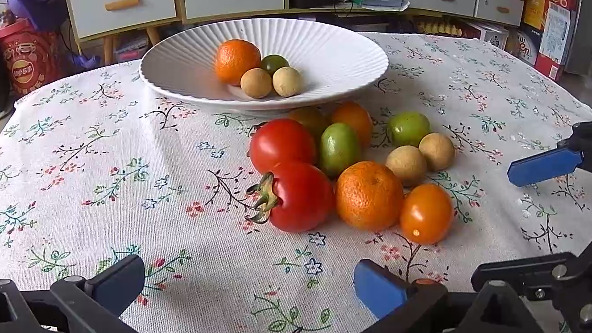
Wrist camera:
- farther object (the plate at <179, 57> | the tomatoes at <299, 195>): plate
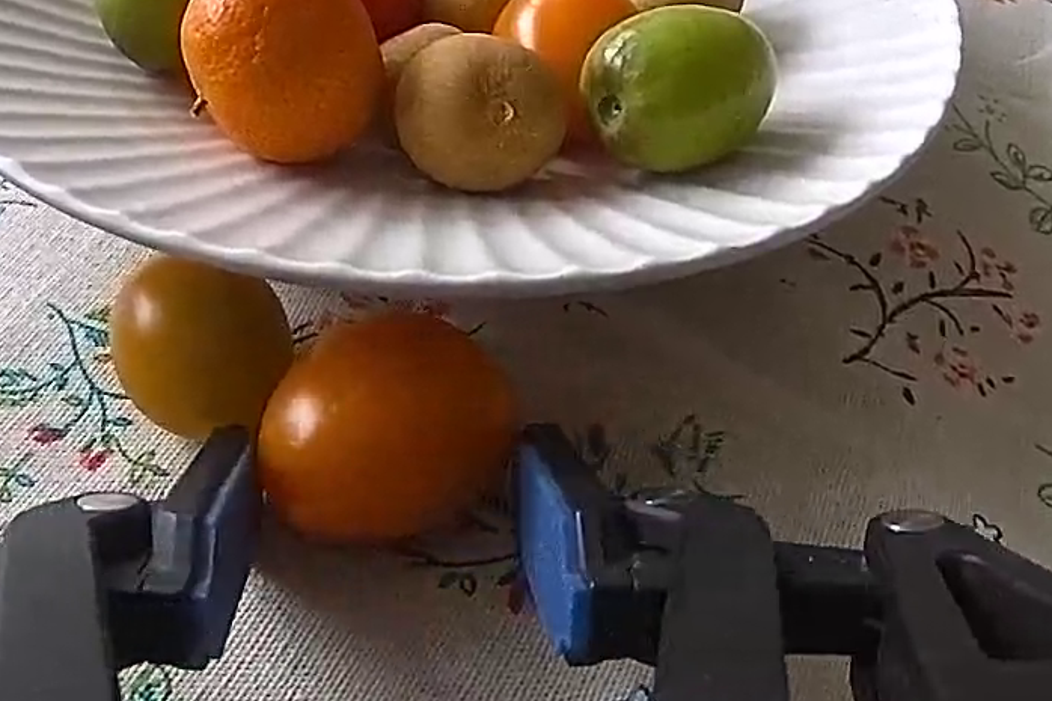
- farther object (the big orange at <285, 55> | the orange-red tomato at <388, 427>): big orange
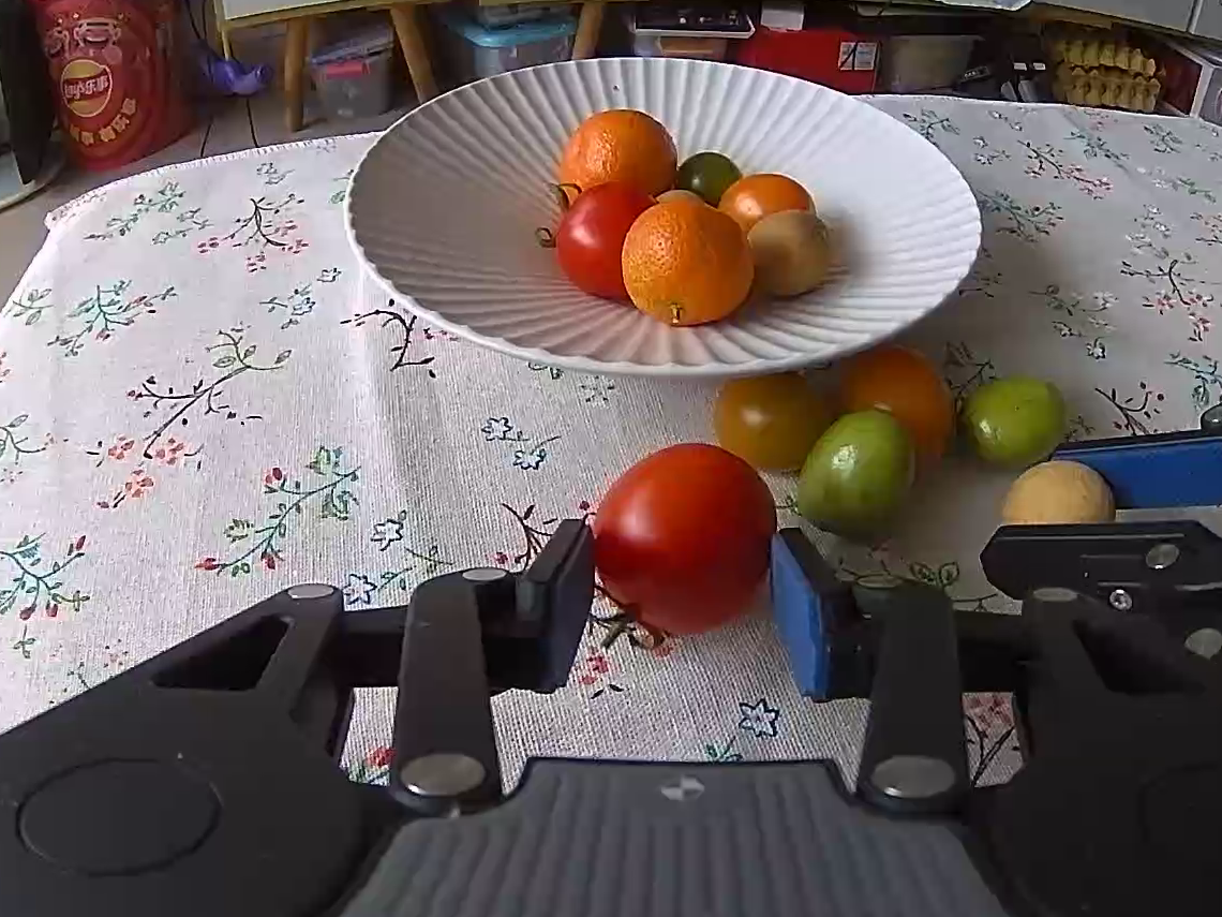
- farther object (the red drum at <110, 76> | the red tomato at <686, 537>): red drum
